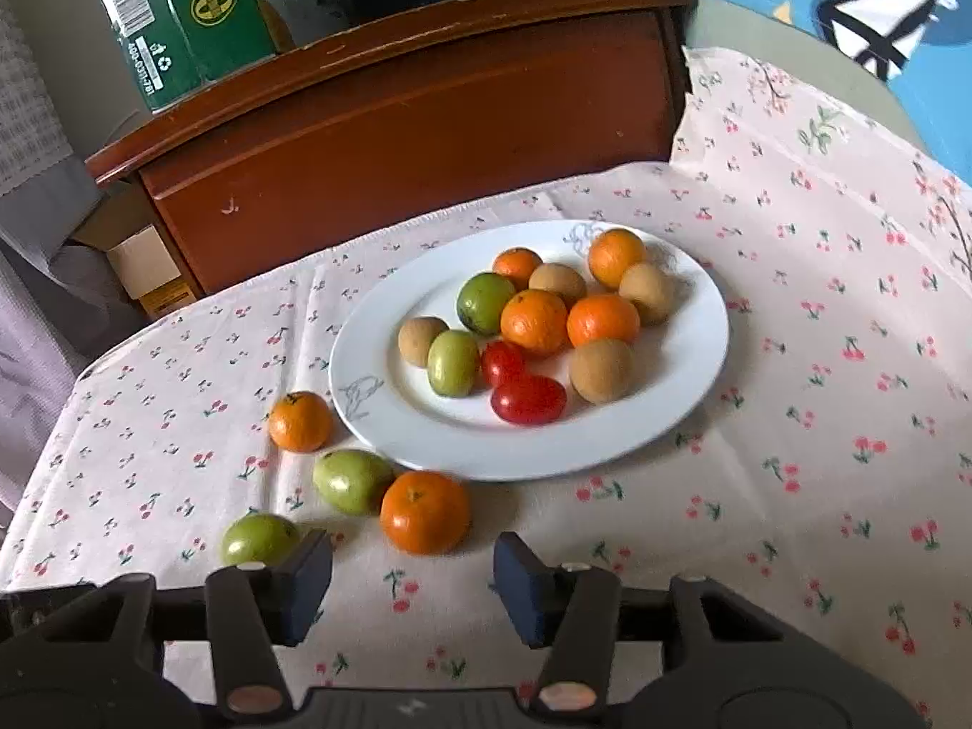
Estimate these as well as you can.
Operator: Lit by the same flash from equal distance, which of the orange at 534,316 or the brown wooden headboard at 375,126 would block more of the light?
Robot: the brown wooden headboard
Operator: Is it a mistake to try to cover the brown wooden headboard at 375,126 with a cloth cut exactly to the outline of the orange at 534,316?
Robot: yes
